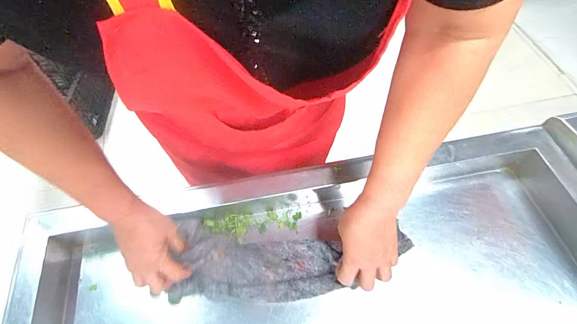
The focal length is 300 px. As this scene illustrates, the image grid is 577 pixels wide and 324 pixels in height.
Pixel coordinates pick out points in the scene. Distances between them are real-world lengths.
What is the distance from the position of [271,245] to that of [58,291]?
33.1 centimetres

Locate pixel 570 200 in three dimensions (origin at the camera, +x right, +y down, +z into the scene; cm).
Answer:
(43.4, 6.0, 49.0)

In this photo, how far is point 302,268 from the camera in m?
0.45

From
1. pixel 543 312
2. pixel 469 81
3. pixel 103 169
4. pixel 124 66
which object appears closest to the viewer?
pixel 124 66

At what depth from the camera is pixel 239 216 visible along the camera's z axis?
0.51 m

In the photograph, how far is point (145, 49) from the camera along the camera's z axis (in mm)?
178

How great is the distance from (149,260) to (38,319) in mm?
167

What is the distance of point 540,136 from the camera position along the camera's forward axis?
541 millimetres

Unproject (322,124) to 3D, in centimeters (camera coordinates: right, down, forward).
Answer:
(6.5, -7.2, 58.4)

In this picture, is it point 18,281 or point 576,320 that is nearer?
point 18,281

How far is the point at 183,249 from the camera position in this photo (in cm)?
44.6

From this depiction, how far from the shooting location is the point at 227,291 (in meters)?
0.42

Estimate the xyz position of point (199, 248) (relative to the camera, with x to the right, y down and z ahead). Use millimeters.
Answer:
(-133, 131, 440)

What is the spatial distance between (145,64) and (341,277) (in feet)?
1.23

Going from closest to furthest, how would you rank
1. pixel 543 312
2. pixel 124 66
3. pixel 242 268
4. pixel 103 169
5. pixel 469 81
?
pixel 124 66 → pixel 469 81 → pixel 103 169 → pixel 242 268 → pixel 543 312

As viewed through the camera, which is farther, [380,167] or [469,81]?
[380,167]

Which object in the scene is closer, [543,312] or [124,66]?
[124,66]

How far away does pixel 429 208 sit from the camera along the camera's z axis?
21.29 inches

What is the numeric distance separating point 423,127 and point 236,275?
0.31 metres

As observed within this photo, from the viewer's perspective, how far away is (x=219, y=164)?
0.63 meters

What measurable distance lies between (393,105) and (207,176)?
42.1cm

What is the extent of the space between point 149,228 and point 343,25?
0.35m

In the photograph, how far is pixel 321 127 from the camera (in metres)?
0.60
